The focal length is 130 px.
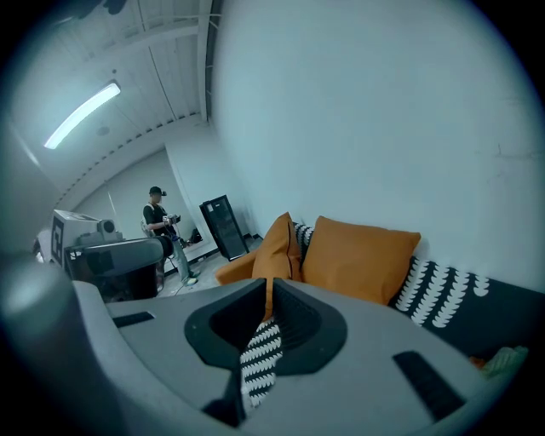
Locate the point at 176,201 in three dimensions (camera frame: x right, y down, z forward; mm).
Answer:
(-2028, -314, 2344)

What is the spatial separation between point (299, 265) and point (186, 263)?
207.4cm

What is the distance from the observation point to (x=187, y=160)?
7.161 feet

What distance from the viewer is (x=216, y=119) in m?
1.774

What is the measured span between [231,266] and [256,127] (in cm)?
104.2

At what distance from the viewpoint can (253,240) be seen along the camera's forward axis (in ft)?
8.552

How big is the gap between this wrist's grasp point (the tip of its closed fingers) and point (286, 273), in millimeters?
366

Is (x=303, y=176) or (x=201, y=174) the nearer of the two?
(x=303, y=176)

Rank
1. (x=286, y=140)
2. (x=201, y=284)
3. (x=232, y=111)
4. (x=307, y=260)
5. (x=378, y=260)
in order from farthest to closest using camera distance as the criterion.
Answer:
(x=201, y=284) → (x=232, y=111) → (x=286, y=140) → (x=307, y=260) → (x=378, y=260)

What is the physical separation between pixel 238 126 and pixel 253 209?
4.011 ft

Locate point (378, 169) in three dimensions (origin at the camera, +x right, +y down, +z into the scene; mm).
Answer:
(317, -139, 309)

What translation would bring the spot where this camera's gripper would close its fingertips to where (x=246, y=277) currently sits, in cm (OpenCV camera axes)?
(-19.1, 41.0, 80.4)

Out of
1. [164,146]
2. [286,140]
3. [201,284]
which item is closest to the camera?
[286,140]

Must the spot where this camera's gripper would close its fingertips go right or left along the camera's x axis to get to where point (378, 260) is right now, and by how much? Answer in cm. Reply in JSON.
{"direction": "right", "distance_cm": 28.9}

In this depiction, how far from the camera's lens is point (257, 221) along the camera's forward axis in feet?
6.966

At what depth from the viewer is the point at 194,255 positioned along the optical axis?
8.149 ft

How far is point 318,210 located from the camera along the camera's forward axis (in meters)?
0.650

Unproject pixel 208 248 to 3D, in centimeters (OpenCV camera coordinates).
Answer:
(-140.1, 69.8, 258.5)

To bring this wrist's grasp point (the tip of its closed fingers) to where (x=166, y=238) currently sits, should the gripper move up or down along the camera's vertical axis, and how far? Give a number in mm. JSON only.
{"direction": "up", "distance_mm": 28}

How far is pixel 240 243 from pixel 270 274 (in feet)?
5.522

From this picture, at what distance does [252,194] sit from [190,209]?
1.557 meters

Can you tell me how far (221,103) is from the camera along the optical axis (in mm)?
1266

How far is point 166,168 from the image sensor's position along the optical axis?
7.090 ft

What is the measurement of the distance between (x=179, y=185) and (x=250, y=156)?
1951 millimetres

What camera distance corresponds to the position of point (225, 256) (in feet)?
7.307

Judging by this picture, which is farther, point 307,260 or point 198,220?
point 198,220

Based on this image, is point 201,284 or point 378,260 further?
point 201,284
